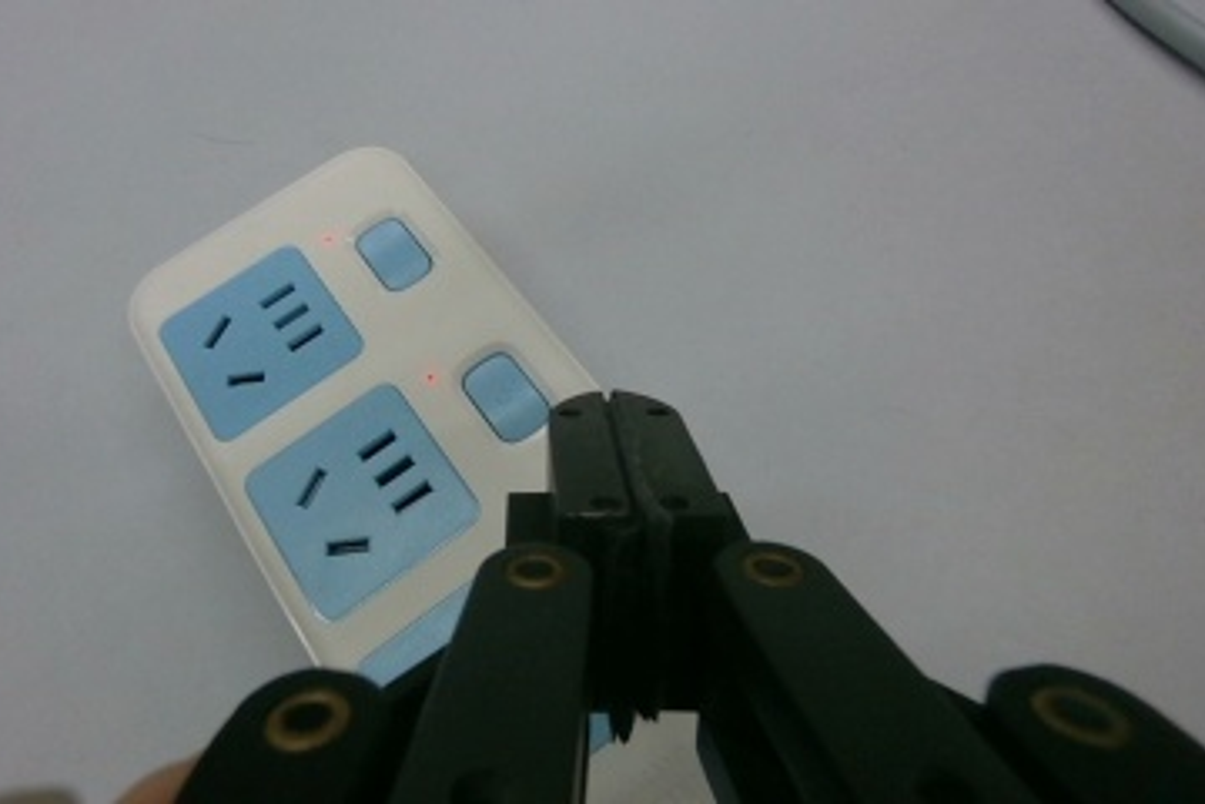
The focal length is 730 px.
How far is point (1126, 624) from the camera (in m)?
0.14
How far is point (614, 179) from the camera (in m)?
0.19
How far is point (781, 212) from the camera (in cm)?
18.5
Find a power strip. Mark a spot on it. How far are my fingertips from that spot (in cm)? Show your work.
Where the fingertips would meet: at (611, 450), depth ≈ 11.4 cm
Power strip: at (363, 370), depth ≈ 14.4 cm
Ahead = object depth - fingertip depth = 14.4 - 11.4 = 3.0 cm
Right of the fingertips ≈ -4.6 cm
Down from the fingertips ≈ -1.4 cm
Distance = √(ahead² + right² + down²) = √(3.0² + (-4.6)² + (-1.4)²) = 5.7 cm
